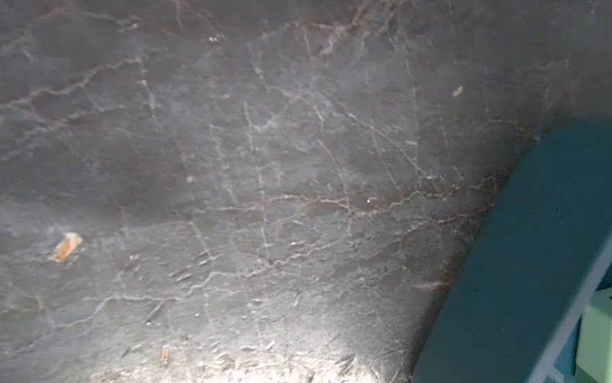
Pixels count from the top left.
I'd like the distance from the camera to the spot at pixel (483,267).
14.3 cm
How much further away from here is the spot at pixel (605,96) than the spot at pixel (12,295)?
2.2 cm
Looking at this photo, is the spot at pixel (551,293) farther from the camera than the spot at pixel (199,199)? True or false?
false
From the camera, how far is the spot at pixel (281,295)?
15.3 cm
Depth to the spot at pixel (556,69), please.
15.5 cm
